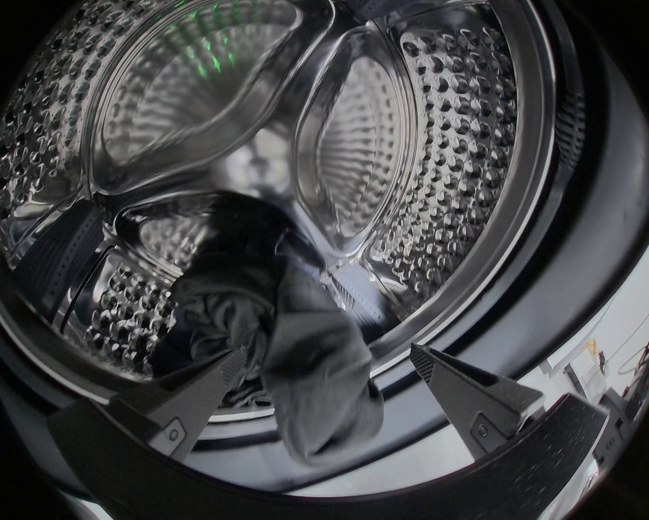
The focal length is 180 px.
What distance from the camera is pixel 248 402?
119 millimetres

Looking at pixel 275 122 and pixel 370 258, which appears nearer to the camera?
pixel 275 122

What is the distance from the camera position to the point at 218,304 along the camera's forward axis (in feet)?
0.503

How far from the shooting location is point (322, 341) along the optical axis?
138 millimetres

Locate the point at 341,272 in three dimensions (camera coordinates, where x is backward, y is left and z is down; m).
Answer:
(-0.339, -0.033, 0.025)

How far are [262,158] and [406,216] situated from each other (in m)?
0.254

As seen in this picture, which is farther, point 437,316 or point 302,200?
point 302,200

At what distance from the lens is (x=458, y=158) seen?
191 mm

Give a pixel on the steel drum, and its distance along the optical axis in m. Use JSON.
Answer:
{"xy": [440, 136], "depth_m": 0.201}

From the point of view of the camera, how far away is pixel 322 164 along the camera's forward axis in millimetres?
217

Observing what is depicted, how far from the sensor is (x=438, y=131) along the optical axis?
200mm

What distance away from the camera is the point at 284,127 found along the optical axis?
16.1 centimetres

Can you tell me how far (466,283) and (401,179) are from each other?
0.759 feet

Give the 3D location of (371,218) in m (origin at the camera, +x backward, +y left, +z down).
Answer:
(-0.336, -0.094, -0.082)

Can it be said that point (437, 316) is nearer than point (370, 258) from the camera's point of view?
Yes

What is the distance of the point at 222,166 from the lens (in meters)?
0.170

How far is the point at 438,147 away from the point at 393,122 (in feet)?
0.271

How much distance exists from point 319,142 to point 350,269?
0.235m
